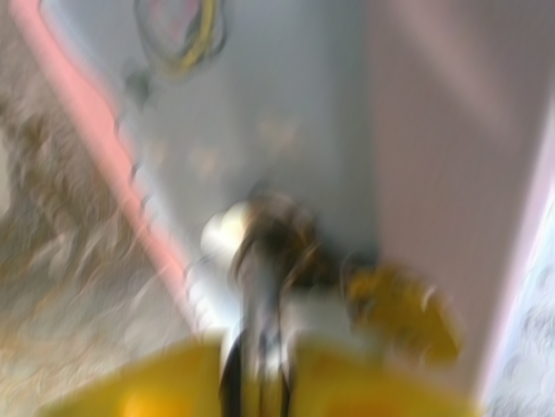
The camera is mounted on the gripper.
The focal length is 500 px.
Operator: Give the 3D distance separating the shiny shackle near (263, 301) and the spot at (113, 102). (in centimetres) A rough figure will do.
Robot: 5
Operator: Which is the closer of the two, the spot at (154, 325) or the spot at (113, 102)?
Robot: spot at (113, 102)
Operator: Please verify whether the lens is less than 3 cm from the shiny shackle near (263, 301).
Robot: nope
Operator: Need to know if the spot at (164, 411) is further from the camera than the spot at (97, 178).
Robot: nope
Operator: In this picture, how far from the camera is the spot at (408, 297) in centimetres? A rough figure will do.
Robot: 8
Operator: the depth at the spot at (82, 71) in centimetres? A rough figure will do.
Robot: 8
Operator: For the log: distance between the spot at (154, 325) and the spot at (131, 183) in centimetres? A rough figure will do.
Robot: 4
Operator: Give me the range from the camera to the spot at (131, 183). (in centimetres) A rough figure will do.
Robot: 10
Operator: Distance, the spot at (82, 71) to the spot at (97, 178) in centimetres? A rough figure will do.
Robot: 2
